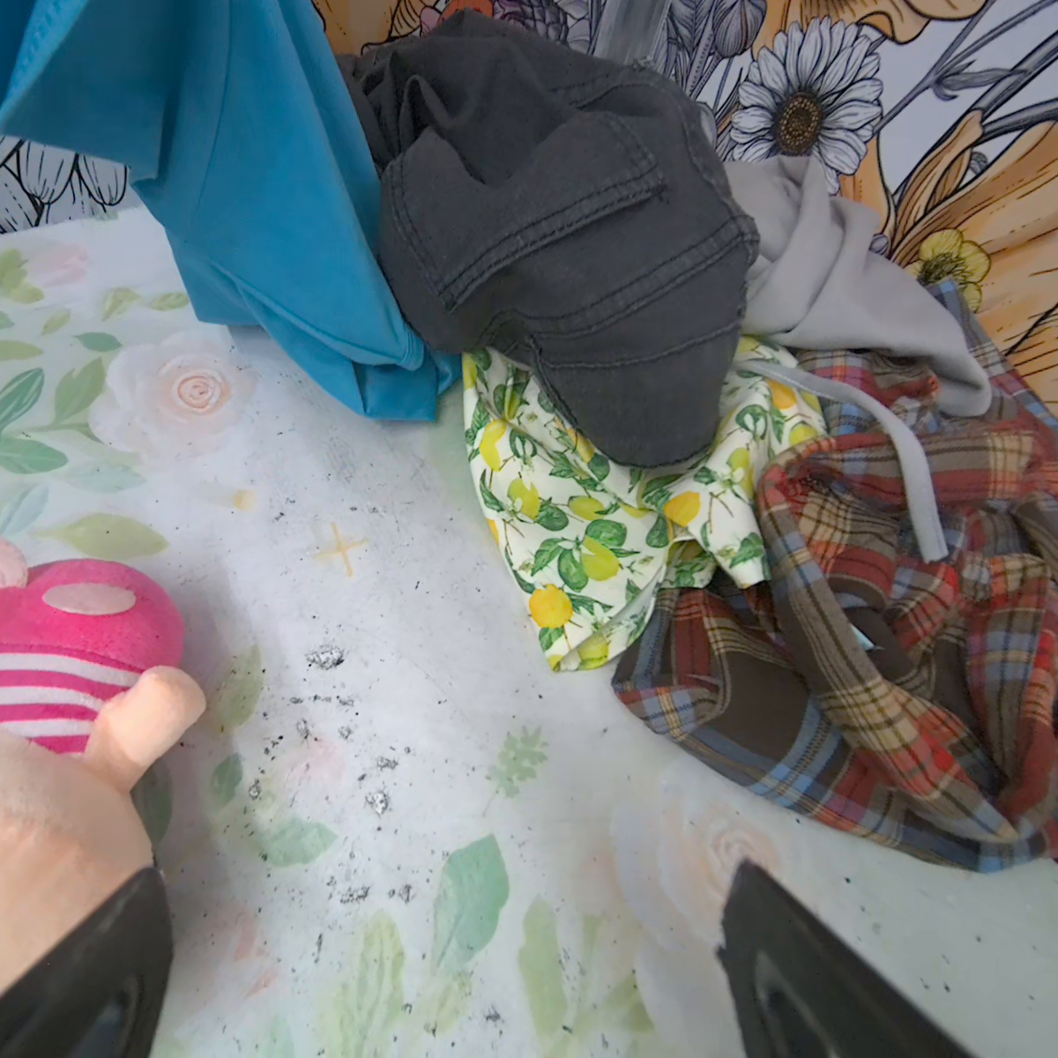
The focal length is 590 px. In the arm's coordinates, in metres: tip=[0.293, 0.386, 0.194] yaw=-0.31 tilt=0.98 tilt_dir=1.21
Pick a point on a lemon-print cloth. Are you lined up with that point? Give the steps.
Lemon-print cloth: at (601, 531)
Where the gripper would land, going straight down: (405, 907)
Offset right in the image ≈ 0.104 m
Offset up in the image ≈ 0.172 m
Image right, in the arm's axes = (cos(yaw), sin(yaw)) = (cos(-0.31), sin(-0.31)) = (0.952, -0.305)
Image up, in the arm's axes = (-sin(yaw), cos(yaw)) = (0.305, 0.952)
Move = offset right * image right + offset up * image up = 0.104 * (0.952, -0.305) + 0.172 * (0.305, 0.952) = (0.151, 0.132) m
Target = tip + move = (0.293, 0.386) + (0.151, 0.132) = (0.444, 0.518) m
Distance to move = sqrt(0.151^2 + 0.132^2) = 0.201 m
Lined up (within 0.02 m)? 0.201 >= 0.02, so no
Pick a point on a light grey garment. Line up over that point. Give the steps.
Light grey garment: at (830, 295)
Where the gripper would land, going straight down: (405, 907)
Offset right in the image ≈ 0.219 m
Offset up in the image ≈ 0.270 m
Image right, in the arm's axes = (cos(yaw), sin(yaw)) = (cos(-0.31), sin(-0.31)) = (0.952, -0.305)
Image up, in the arm's axes = (-sin(yaw), cos(yaw)) = (0.305, 0.952)
Move = offset right * image right + offset up * image up = 0.219 * (0.952, -0.305) + 0.270 * (0.305, 0.952) = (0.291, 0.190) m
Target = tip + move = (0.293, 0.386) + (0.291, 0.190) = (0.584, 0.576) m
Distance to move = sqrt(0.291^2 + 0.190^2) = 0.348 m
Lined up already (within 0.02 m)? 0.348 >= 0.02, so no
